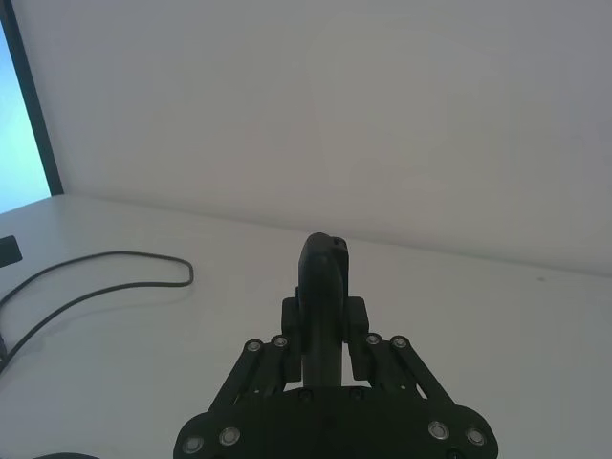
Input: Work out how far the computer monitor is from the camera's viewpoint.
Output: 30.4 inches
